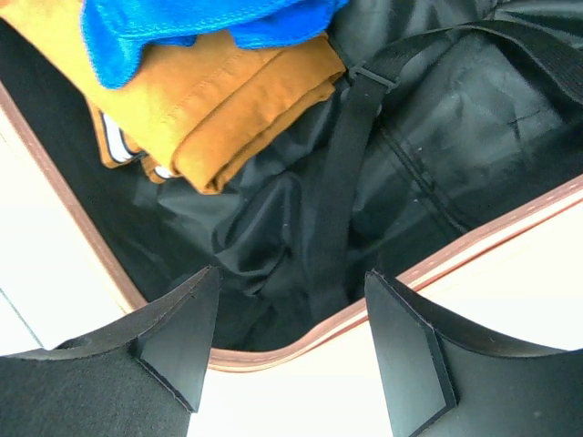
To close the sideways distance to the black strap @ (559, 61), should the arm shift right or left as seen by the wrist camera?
Right.
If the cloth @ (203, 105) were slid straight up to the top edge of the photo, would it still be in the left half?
Yes.
